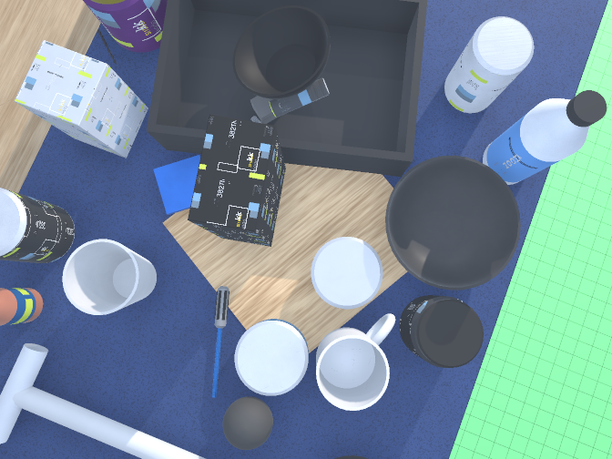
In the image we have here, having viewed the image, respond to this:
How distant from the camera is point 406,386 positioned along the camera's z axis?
1.929 ft

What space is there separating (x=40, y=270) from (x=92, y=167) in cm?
14.1

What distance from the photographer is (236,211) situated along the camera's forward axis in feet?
1.466

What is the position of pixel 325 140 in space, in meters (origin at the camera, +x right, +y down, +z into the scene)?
(0.026, -0.113, 0.623)

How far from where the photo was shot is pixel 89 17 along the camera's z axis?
89.1 cm

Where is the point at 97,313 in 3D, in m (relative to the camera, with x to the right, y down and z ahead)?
(-0.214, 0.087, 0.511)

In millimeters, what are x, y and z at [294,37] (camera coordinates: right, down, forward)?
(-13, -233, 594)

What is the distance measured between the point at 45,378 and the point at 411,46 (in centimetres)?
59.5

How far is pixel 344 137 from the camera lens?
62.3 centimetres

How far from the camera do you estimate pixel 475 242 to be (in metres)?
0.598

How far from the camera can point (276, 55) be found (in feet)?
1.971

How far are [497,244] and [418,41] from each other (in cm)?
25.6

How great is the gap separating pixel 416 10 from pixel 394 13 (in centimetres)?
2.8

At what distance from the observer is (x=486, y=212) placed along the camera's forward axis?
0.594 m

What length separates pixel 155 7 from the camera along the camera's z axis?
57.7cm

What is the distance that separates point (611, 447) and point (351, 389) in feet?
3.419

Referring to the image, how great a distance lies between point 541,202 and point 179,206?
1053 millimetres

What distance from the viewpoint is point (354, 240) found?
57.3 cm
